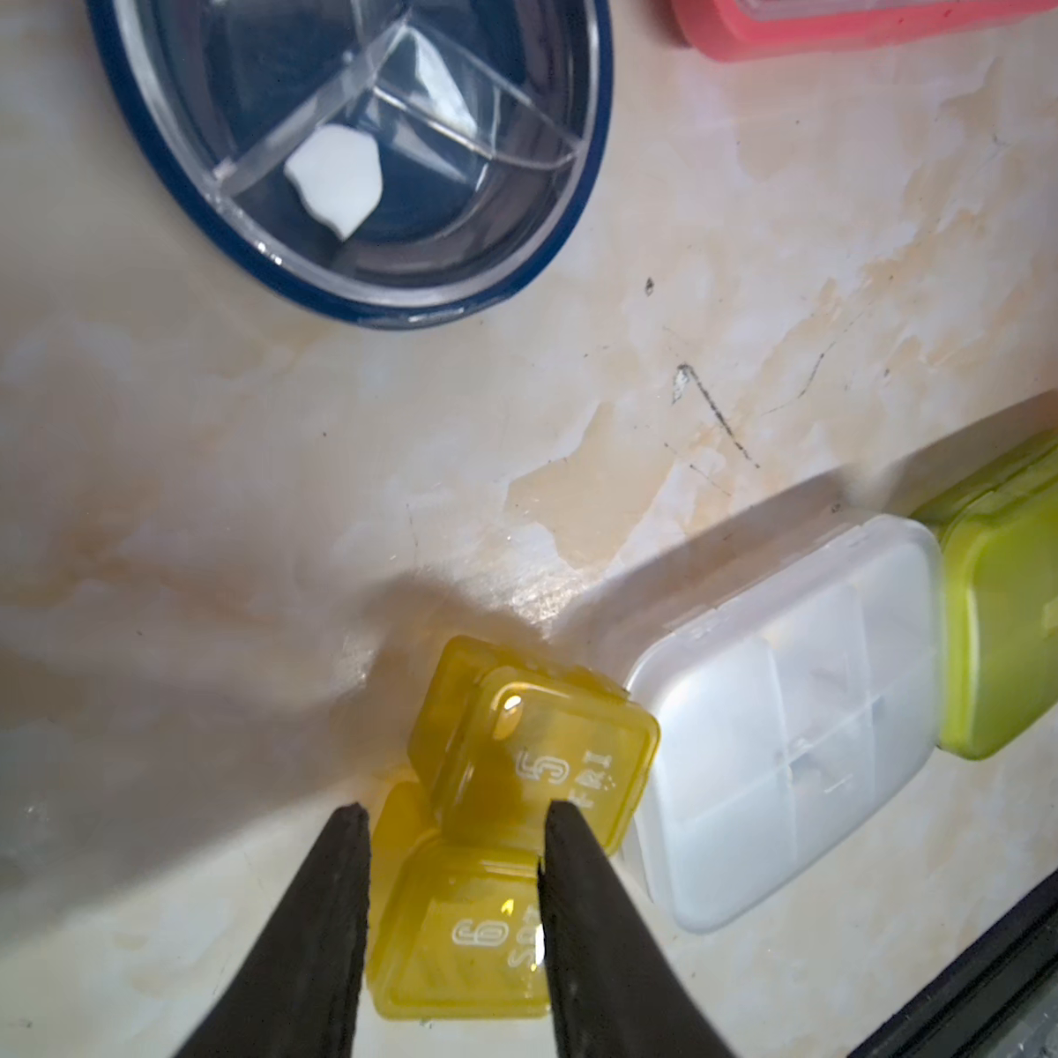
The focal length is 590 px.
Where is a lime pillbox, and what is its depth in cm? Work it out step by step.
Pixel: (1034, 587)
Edge pixels: (1019, 446), (1050, 707)
Size in pixels = sqrt((1050 - 1019)^2 + (707 - 446)^2) = 263 px
True size: about 7.4 cm
Depth = focal length * true size / size in pixels = 590 * 7.4 / 263 = 16.6 cm
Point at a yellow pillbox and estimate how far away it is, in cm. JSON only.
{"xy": [458, 944], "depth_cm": 9.9}
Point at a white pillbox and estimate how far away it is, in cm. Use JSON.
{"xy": [778, 725], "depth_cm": 13.0}
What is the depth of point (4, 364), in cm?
8.2
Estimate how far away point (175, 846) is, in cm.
10.2
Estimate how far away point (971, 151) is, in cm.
15.7
